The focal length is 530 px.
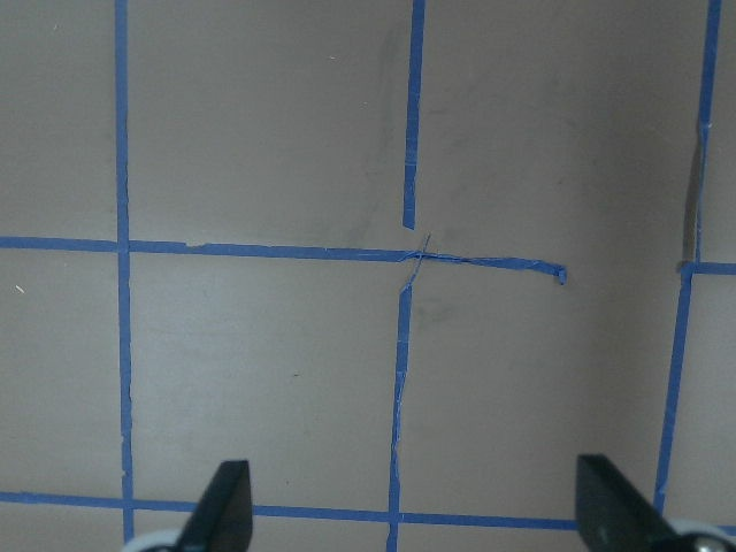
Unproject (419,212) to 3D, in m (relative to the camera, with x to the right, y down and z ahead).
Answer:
(0.041, -0.055, 0.446)

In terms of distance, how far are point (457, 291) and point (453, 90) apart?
165mm

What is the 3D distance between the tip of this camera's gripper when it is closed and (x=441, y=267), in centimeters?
30.3

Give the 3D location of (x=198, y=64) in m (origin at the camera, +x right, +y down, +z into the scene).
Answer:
(-0.140, -0.174, 0.435)

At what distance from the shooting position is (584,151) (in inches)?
17.16

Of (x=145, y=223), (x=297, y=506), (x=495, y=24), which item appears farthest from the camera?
(x=297, y=506)

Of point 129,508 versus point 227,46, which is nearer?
point 227,46

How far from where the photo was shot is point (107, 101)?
0.44m

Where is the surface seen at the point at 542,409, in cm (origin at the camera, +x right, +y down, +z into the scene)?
(15.1, 11.5, 46.6)

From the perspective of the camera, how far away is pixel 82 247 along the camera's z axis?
1.500 feet

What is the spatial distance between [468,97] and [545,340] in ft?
0.70

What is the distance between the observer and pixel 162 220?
17.81 inches

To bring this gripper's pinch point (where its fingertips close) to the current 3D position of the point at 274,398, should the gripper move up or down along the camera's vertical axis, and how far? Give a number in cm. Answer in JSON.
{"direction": "down", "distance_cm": 4.8}

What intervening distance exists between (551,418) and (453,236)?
7.15 inches

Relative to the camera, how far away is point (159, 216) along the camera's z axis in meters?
0.45

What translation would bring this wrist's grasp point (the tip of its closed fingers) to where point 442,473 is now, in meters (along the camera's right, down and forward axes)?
(0.053, 0.116, 0.316)

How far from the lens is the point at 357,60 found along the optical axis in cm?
43.1

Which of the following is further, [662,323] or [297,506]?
[297,506]

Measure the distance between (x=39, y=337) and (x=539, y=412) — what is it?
444 mm

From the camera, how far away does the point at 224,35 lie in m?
0.43

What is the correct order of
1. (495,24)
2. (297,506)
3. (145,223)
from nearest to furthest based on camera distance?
(495,24) < (145,223) < (297,506)

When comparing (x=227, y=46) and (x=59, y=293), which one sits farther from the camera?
(x=59, y=293)

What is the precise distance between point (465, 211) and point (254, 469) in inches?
11.60

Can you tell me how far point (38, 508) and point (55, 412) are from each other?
97 mm

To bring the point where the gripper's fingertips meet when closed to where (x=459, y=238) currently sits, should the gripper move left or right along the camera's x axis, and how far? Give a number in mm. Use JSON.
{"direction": "right", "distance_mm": 63}

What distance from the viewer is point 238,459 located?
479 mm

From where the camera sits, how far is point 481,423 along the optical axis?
0.47 meters
